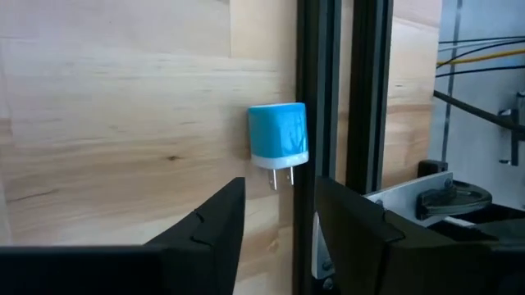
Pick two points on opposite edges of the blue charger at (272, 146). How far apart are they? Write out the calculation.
True size ≈ 3.4 cm
Opposite edges: (250, 148), (307, 144)
Apparent size = √((307 − 250)² + (148 − 144)²) = 57 px
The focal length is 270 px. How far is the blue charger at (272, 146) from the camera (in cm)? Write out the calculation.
Depth = focal length × true size ÷ apparent size = 270 × 3.4 ÷ 57 = 16.1 cm
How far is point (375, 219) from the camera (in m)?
0.068
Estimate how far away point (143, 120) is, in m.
0.144
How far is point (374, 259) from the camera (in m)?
0.062
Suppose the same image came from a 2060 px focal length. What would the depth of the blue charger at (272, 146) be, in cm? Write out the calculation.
Depth = focal length × true size ÷ apparent size = 2060 × 3.4 ÷ 57 = 122.9 cm
